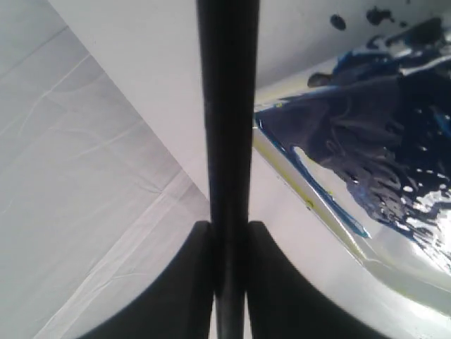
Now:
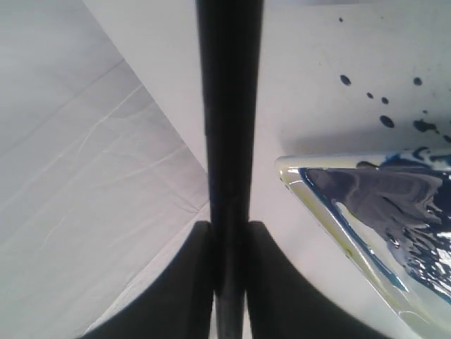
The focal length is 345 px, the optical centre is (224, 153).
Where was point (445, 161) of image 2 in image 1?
[402, 41]
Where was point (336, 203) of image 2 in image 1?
[293, 149]
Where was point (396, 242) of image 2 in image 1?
[355, 180]
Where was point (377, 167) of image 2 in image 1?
[330, 80]
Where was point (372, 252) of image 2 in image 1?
[333, 199]
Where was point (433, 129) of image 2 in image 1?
[388, 17]
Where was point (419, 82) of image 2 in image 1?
out of view
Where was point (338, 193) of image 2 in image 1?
[294, 135]
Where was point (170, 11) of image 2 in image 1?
out of view
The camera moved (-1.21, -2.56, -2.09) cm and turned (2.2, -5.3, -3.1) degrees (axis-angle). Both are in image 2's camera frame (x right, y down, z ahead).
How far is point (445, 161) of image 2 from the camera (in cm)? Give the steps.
Same point in image 1: (402, 41)
Lens distortion: small
Corrected for the turn = (402, 41) rotated by (-2.2, 5.3, 3.1) degrees = (448, 61)
Shift in y = 61 - 161 = -100 px
Pixels from centre = 61 - 153 = -92 px
Depth = (focal length * move down - pixels from centre * move ahead) / shift = (345 * (-2.56) - (-92) * (-2.09)) / (-100) = (-883.2 - 192.28) / (-100) = -1075.48 / (-100) = 10.8 cm
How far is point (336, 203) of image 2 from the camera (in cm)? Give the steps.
Same point in image 1: (293, 149)
Lens distortion: small
Corrected for the turn = (293, 149) rotated by (-2.2, 5.3, 3.1) degrees = (327, 167)
Shift in y = 167 - 203 = -36 px
Pixels from centre = 167 - 153 = 14 px
Depth = (focal length * move down - pixels from centre * move ahead) / shift = (345 * (-2.56) - 14 * (-2.09)) / (-36) = (-883.2 - (-29.26)) / (-36) = -853.94 / (-36) = 23.7 cm
